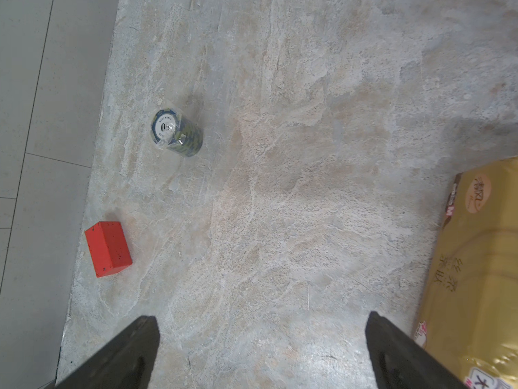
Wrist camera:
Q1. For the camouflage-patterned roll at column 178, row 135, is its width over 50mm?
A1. no

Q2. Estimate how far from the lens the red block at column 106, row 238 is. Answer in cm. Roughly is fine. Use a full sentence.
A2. The red block at column 106, row 238 has a depth from the camera of 27cm.

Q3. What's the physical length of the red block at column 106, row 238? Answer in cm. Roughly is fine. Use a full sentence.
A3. The estimated length of the red block at column 106, row 238 is 6cm.

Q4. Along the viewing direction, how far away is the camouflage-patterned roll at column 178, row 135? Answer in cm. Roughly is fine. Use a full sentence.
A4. The estimated depth of the camouflage-patterned roll at column 178, row 135 from the camera is 23cm.

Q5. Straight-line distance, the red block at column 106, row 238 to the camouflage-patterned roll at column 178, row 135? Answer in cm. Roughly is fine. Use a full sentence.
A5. The estimated distance from the camouflage-patterned roll at column 178, row 135 to the red block at column 106, row 238 is 15cm.

